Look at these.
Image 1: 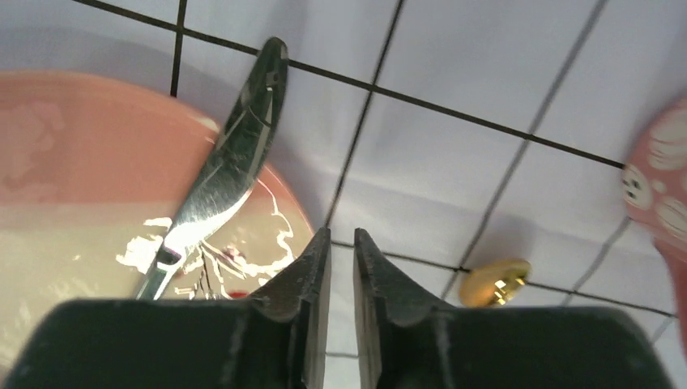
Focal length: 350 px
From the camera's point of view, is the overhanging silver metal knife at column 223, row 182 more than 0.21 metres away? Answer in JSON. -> {"answer": false}
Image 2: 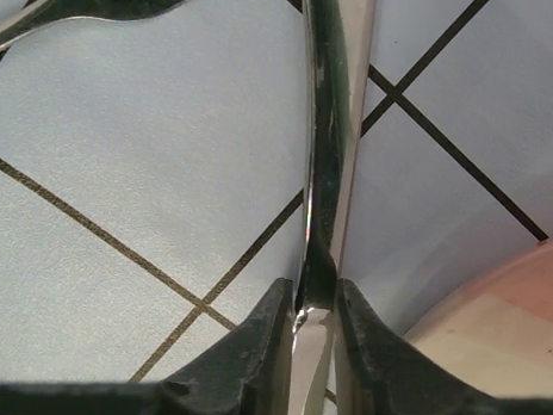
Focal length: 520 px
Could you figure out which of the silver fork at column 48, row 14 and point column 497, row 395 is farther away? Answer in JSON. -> {"answer": "point column 497, row 395"}
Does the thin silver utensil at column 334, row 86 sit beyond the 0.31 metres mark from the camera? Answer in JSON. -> {"answer": false}
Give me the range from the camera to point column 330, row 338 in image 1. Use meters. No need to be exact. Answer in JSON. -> {"answer_m": 0.22}
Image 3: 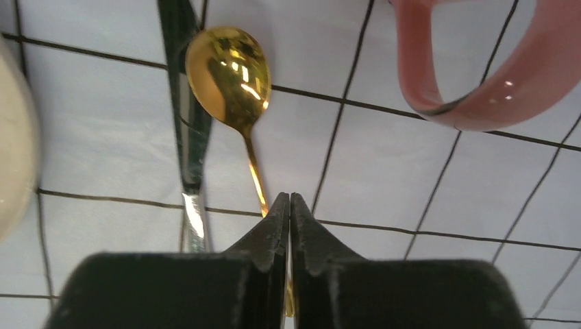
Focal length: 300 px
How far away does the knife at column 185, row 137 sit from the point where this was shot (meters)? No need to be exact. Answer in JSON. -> {"answer_m": 0.17}
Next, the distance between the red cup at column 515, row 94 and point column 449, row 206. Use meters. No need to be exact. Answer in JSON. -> {"answer_m": 0.16}
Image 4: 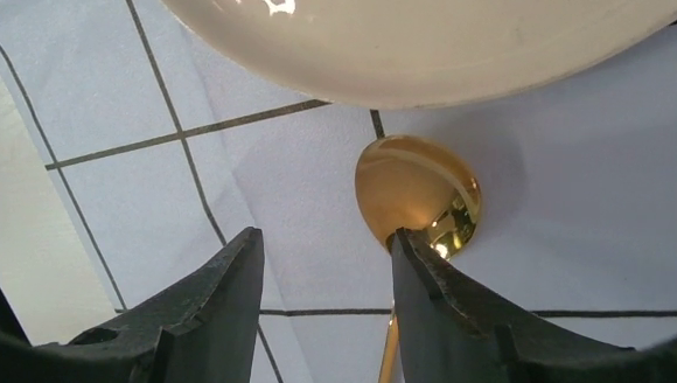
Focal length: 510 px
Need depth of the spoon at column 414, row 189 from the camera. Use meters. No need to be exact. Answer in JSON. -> {"answer_m": 0.14}
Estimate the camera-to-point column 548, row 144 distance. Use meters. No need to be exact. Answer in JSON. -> {"answer_m": 0.14}
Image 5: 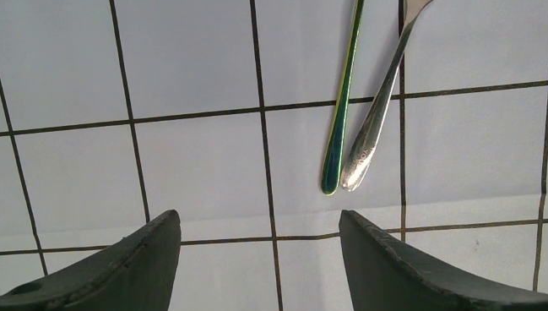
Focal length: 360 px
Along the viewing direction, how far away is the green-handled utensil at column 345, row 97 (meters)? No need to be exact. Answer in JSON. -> {"answer_m": 0.22}
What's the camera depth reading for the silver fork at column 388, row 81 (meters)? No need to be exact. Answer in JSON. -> {"answer_m": 0.21}
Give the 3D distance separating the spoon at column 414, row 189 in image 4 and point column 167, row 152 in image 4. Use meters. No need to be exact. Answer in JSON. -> {"answer_m": 0.11}
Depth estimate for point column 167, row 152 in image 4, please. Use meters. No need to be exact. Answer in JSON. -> {"answer_m": 0.20}
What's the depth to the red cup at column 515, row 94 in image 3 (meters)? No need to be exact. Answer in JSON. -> {"answer_m": 0.07}
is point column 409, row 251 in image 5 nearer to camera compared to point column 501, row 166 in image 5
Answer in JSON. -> {"answer": true}
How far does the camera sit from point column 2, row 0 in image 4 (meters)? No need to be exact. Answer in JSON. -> {"answer_m": 0.21}
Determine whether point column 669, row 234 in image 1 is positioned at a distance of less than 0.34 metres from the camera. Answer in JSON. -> {"answer": true}
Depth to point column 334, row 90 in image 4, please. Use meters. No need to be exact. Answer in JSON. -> {"answer_m": 0.15}
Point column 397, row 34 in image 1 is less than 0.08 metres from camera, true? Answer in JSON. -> {"answer": false}
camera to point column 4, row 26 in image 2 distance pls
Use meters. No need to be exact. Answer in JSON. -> {"answer_m": 0.13}
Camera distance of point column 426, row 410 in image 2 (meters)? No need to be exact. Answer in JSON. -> {"answer_m": 0.06}
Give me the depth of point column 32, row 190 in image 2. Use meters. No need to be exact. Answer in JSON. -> {"answer_m": 0.15}
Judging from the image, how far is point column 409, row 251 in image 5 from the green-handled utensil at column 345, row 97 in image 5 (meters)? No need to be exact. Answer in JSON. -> {"answer_m": 0.13}
